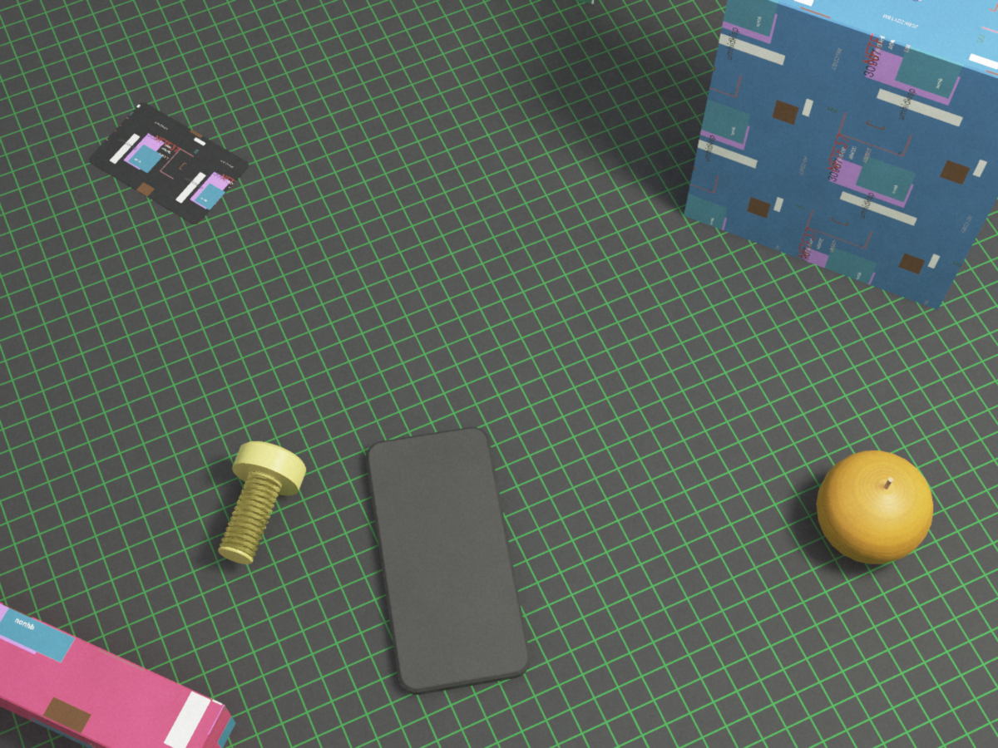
real distance the surface at column 953, row 40 to the bolt located at column 259, row 495 (cm): 42.1
real distance the surface at column 352, row 640 to the card located at column 169, row 163 (cm): 32.8
the surface at column 836, row 257 distance from lens (cm): 90.4
the bolt located at column 259, row 495 camera depth (cm): 82.4
the card located at column 169, row 163 distance from viewpoint (cm): 95.2
greater camera distance (the surface at column 224, row 79, the surface at column 953, row 40): surface at column 224, row 79
the surface at column 352, row 640 camera distance (cm): 81.7
